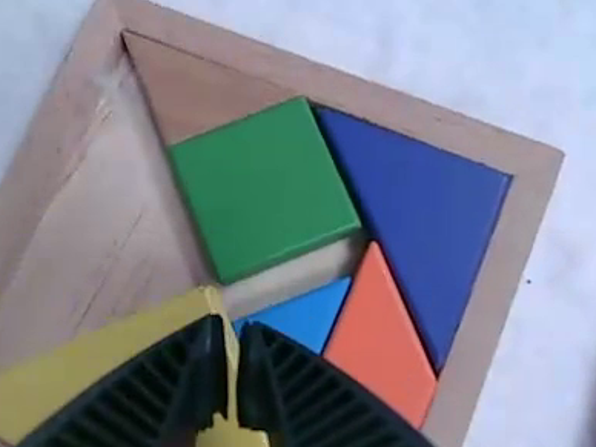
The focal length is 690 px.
Distance of the green square at pixel (261, 183) from the lens in inches? Number only. Answer: 6.3
I'm checking: the point at (203, 358) further than 10 inches from the camera? Answer: no
Estimate depth: the point at (304, 66). Measure in inches. Number only. Answer: 6.6
